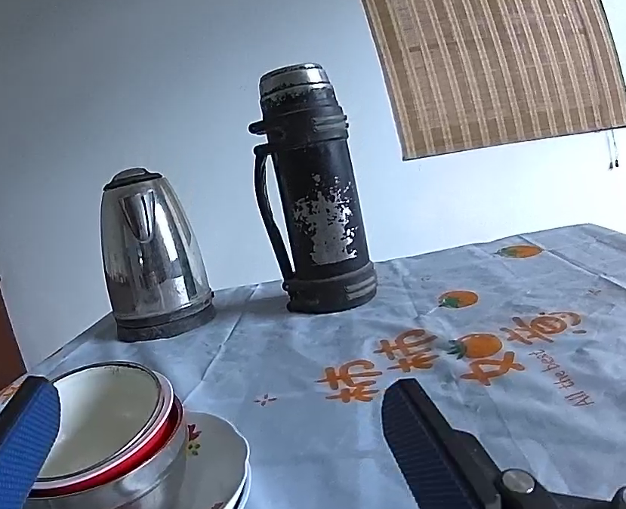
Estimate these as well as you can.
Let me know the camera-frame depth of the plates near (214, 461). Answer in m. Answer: 0.27 metres
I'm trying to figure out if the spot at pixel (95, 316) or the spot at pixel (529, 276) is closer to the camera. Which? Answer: the spot at pixel (529, 276)
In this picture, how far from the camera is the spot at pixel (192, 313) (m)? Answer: 0.67 metres
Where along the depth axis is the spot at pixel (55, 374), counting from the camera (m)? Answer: 0.54 metres
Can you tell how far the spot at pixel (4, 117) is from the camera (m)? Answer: 1.95 metres
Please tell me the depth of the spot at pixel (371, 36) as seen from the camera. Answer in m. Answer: 1.79 metres
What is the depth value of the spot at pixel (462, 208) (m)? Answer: 1.91 metres
